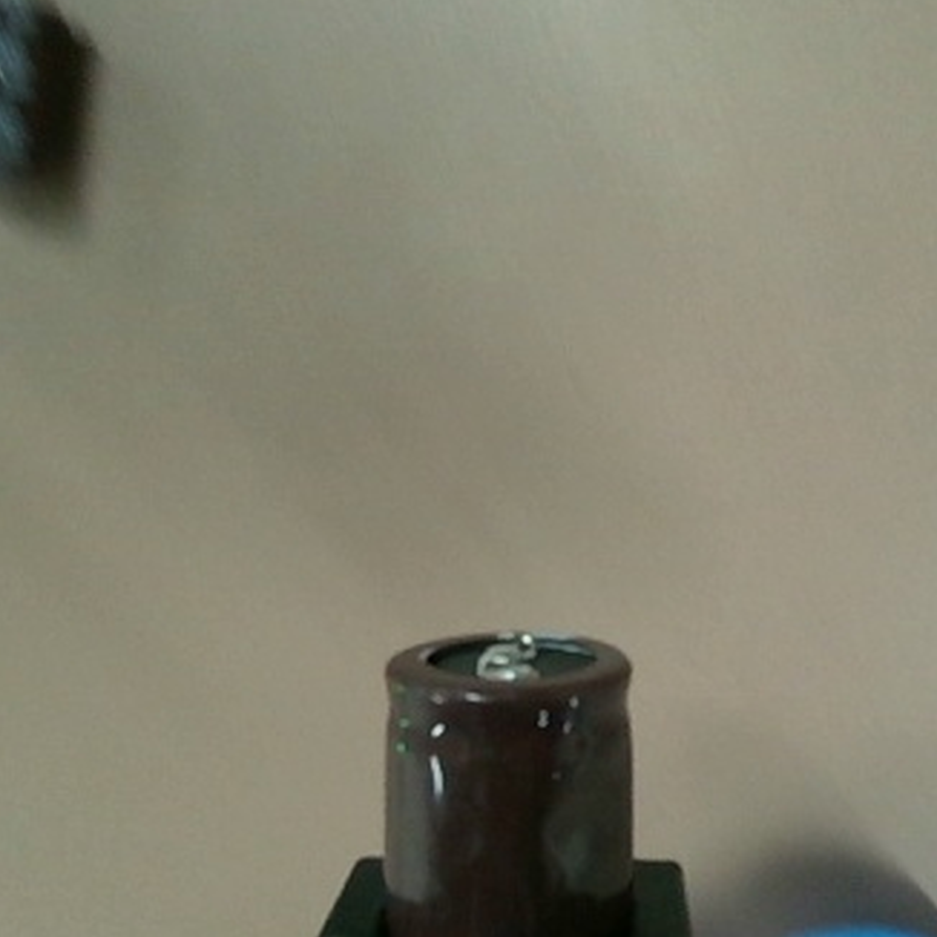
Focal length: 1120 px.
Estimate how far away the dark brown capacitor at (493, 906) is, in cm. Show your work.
Real span: about 2.9 cm
Edges: (386, 906), (630, 906)
Apparent span = 630 - 386 = 244 px
Distance = focal length * real span / apparent span = 1120 * 2.9 / 244 = 13.3 cm
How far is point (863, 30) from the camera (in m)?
0.259
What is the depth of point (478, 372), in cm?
28.7
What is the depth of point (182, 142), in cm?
29.5
